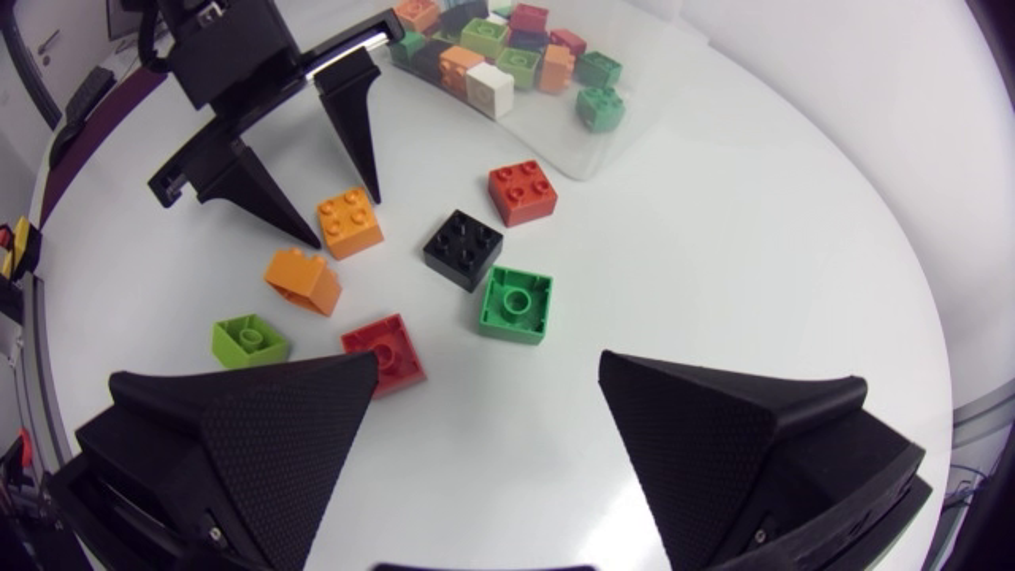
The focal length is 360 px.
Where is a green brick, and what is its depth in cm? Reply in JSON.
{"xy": [516, 300], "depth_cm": 18.2}
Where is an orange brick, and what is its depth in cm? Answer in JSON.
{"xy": [351, 229], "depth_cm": 19.1}
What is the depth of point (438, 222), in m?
0.217
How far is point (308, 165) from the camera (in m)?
0.235
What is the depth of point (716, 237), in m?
0.226
